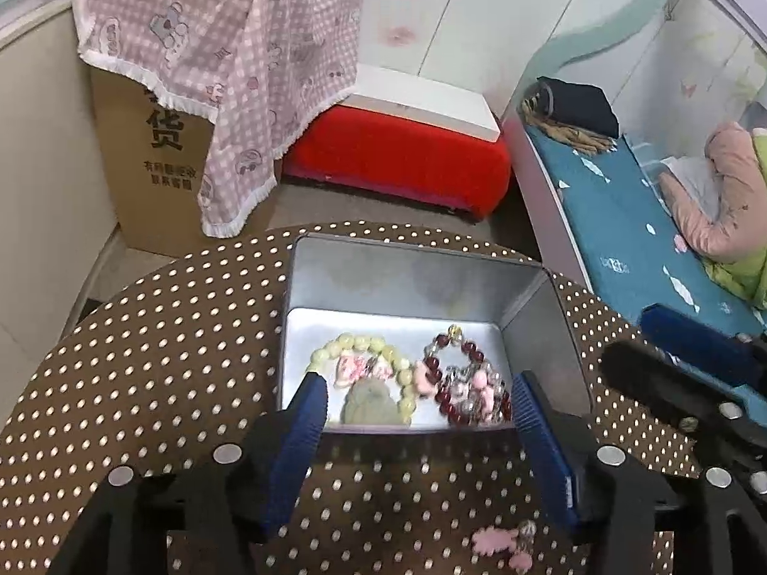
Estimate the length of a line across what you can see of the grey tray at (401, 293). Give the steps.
Real span ≈ 16.4 cm
Edges: (283, 320), (569, 327)
Span in the image = √((569 - 283)² + (327 - 320)²) = 286 px
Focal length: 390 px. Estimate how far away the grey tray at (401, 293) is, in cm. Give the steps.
Distance from the camera = focal length × real span / span in the image = 390 × 16.4 / 286 = 22.4 cm
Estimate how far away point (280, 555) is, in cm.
14.2
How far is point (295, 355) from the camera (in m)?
0.209
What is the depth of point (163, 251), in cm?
96.6
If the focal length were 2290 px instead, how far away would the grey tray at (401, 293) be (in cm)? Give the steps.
Distance from the camera = focal length × real span / span in the image = 2290 × 16.4 / 286 = 131.3 cm
